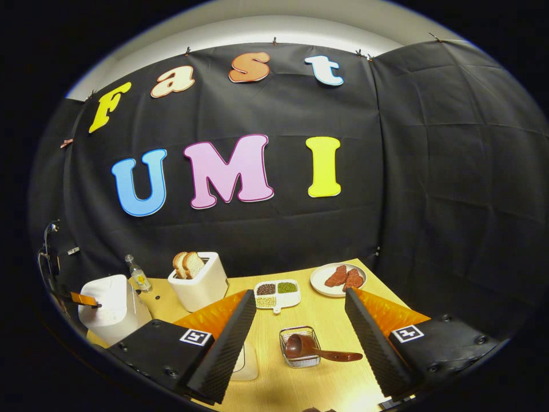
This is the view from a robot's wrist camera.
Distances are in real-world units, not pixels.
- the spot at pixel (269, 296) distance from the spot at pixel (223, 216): 0.400 m.
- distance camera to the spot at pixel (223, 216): 0.745 m.
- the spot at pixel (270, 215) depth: 0.770 m.
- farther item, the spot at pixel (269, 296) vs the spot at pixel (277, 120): The spot at pixel (277, 120).
